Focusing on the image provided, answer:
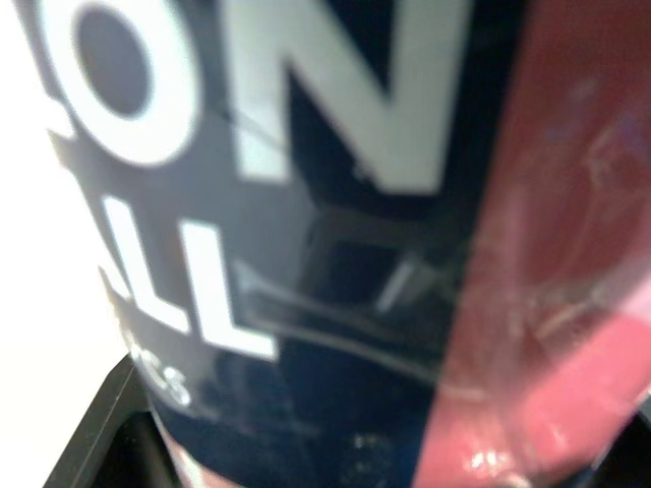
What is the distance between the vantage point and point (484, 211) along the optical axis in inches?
1.60

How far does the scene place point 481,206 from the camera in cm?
4.1

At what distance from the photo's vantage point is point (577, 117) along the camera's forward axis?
0.038m

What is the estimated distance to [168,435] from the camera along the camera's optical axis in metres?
0.062

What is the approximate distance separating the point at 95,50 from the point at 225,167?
0.054 feet

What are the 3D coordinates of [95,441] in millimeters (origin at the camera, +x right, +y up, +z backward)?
(-35, -30, -59)

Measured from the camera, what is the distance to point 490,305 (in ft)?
0.149

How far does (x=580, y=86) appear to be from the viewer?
0.122ft

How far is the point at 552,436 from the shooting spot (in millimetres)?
56

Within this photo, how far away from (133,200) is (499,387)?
0.162ft

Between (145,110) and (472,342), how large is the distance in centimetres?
4.4

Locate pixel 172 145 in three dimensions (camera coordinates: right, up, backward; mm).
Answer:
(-16, 10, -40)

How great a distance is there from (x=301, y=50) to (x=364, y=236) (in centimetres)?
1.8

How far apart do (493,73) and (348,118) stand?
0.014 metres

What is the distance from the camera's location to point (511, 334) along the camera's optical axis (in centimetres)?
4.8

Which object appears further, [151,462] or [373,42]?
[151,462]

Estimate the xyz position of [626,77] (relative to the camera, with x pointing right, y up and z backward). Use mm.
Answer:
(28, 16, -37)

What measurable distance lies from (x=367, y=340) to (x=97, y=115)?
38 millimetres

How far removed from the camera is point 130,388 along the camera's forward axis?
0.066 meters

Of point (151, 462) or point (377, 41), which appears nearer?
point (377, 41)
